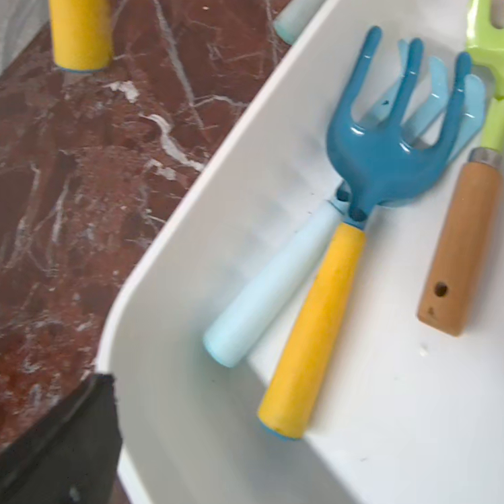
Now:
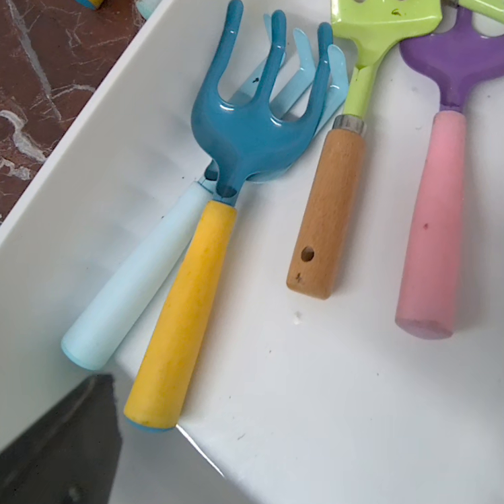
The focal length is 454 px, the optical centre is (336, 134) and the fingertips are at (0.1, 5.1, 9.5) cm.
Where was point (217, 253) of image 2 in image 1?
[347, 274]
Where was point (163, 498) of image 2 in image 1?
out of view
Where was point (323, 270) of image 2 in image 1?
[456, 307]
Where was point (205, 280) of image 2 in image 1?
[335, 299]
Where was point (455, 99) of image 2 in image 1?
out of view
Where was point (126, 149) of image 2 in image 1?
[267, 164]
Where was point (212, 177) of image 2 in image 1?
[344, 198]
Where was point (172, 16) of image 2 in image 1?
[316, 41]
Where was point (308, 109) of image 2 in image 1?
[440, 137]
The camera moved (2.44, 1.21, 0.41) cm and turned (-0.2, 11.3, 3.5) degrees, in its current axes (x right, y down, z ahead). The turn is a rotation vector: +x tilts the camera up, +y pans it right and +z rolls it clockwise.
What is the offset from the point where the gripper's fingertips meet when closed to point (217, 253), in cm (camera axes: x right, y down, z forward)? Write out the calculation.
Match in image 1: (347, 274)
Lens distortion: small
With the camera's turn undone = (347, 274) rotated by (0.2, -11.3, -3.5) degrees = (265, 276)
Parallax in x = 265 − 217 = 48 px
Pixels from centre = 265 − 336 = -71 px
Depth = (focal length × move right − pixels from centre × move ahead) ÷ parallax = (454 × 2.44 − (-71) × 0.41) ÷ 48 = (1107.76 − (-29.11)) ÷ 48 = 1136.87 ÷ 48 = 23.7 cm
Right of the camera ≈ -6.2 cm
Down from the camera ≈ 5.8 cm
Offset = (right, down, depth) − fingertips = (-6.2, 5.8, 23.7) − (0.1, 5.1, 9.5) = (-6.3, 0.7, 14.2) cm
Between the fingers? no
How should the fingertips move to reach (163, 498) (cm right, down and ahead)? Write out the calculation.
Match in image 1: out of view, so can't triangulate
Depth ≈ 19.7 cm
Right of the camera ≈ -7.5 cm
Down from the camera ≈ 14.8 cm
Offset = (right, down, depth) − fingertips = (-7.5, 14.8, 19.7) − (0.1, 5.1, 9.5) = (-7.6, 9.7, 10.2) cm
Between the fingers? no
